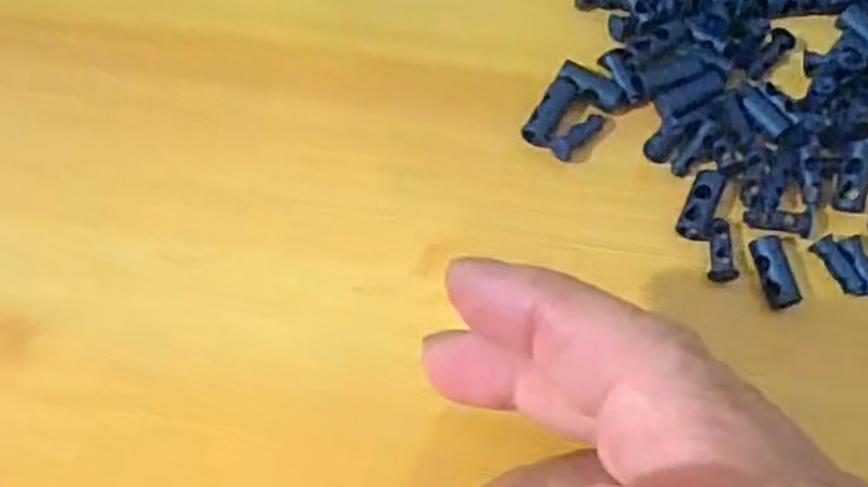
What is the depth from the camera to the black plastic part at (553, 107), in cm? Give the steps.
Edge pixels: (569, 80), (530, 143)
True size parallel to the image plane ~ 2.0 cm
Size in pixels = sqrt((569 - 530)**2 + (143 - 80)**2) = 74 px
Focal length ~ 830 px
Distance = focal length * true size / size in pixels = 830 * 2.0 / 74 = 22.4 cm
